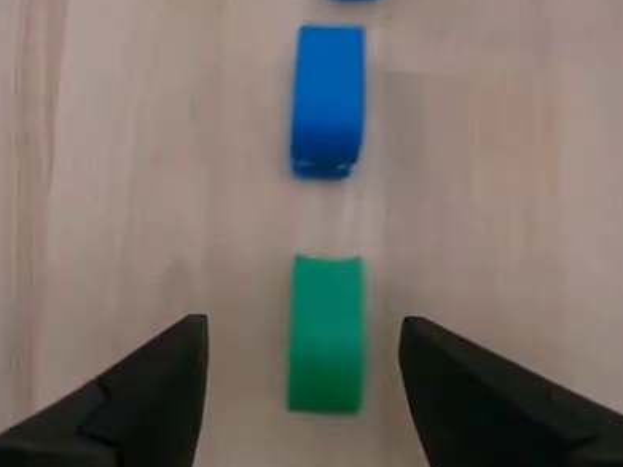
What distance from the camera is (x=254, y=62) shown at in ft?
0.48

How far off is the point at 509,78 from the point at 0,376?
16.1 cm

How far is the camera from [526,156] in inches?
5.80

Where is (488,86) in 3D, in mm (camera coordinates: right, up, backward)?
(48, 40, -150)

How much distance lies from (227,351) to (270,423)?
0.071 ft

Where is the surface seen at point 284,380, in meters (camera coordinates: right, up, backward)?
(-0.007, -0.039, -0.135)

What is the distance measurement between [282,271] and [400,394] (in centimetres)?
4.4

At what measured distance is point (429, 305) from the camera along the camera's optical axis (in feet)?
0.46

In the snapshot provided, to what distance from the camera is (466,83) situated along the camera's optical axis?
0.491 feet

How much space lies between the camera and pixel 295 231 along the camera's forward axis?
14.1 centimetres

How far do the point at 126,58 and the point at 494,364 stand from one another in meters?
0.12

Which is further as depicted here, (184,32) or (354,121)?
(184,32)

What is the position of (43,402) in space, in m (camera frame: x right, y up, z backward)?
(-0.071, -0.045, -0.130)

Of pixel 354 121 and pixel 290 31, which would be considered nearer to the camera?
pixel 354 121

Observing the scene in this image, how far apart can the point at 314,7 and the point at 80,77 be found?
0.07 m

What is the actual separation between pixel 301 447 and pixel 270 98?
0.10 m

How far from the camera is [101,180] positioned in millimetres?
139

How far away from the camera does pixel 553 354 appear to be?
14.0 centimetres

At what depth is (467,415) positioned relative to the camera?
0.08 m

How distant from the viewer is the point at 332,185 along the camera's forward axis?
0.14 meters
